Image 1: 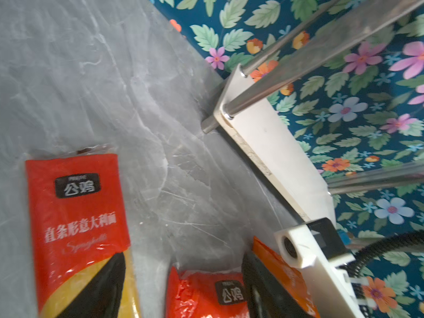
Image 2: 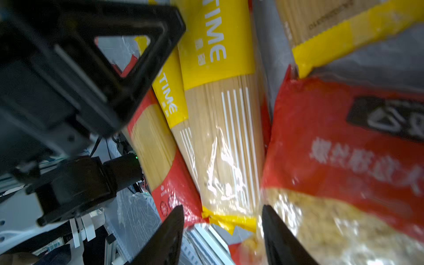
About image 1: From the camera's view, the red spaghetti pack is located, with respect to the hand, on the left.
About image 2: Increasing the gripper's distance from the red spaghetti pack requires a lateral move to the left.
